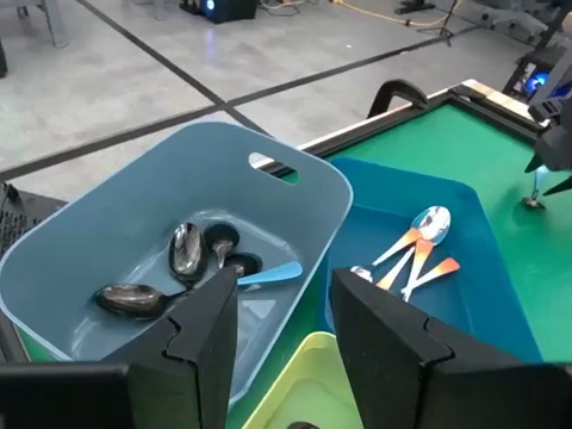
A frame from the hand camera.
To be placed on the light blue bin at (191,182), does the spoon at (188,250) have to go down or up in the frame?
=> Up.
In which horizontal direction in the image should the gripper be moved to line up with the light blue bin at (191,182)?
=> Left.
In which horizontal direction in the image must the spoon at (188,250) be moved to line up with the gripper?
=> Right.
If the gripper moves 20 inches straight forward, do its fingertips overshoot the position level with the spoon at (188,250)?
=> Yes.
